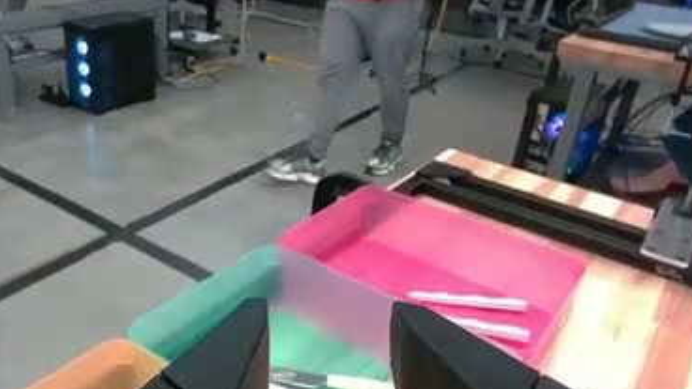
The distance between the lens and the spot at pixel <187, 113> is 3273 millimeters.
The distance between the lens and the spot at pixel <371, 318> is 534 millimeters.
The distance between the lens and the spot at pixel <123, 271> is 1940 millimeters.
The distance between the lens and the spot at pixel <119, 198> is 2366 millimeters.
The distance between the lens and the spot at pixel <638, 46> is 1924 millimeters.
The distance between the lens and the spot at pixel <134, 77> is 3254 millimeters.
